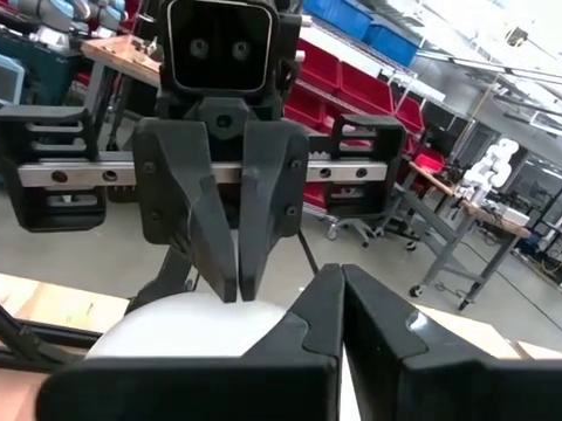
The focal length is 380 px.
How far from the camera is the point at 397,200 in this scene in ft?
12.978

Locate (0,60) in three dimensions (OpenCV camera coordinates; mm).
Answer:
(-1316, -709, 1846)

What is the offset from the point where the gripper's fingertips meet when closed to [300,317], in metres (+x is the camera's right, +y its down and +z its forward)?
(-0.014, 0.001, -0.038)

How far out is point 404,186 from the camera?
3.880 metres

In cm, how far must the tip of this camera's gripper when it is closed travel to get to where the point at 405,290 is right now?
340.1

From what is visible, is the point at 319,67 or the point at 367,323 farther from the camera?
the point at 319,67

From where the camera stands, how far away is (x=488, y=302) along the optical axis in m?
3.841

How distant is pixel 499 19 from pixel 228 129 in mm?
4845

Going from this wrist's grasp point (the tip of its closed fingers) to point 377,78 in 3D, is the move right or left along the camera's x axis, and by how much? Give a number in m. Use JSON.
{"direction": "right", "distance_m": 0.866}

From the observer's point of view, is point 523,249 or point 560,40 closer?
point 560,40

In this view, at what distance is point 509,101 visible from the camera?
4853 millimetres

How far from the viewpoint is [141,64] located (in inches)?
82.07

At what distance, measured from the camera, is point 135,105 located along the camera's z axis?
3214 millimetres

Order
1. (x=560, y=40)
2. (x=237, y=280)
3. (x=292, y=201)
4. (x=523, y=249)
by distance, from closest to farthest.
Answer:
(x=237, y=280) → (x=292, y=201) → (x=560, y=40) → (x=523, y=249)

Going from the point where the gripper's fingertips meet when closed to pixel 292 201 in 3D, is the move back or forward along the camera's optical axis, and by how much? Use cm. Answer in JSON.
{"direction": "forward", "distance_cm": 7.7}

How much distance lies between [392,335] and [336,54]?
356.0cm

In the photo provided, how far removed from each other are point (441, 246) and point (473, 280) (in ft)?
1.343

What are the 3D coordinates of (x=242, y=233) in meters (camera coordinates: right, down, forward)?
(-0.013, 0.008, 0.133)

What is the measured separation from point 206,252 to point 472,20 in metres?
4.901

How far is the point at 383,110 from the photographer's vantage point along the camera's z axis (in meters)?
3.295

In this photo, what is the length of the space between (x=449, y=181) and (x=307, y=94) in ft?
5.300

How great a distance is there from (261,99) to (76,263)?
2087 mm

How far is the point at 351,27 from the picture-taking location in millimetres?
3008

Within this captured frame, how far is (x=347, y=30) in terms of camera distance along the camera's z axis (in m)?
3.020

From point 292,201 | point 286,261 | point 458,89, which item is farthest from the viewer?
point 458,89

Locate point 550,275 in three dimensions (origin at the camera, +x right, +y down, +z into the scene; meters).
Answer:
(4.109, 0.988, 5.399)

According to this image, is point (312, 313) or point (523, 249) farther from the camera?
point (523, 249)
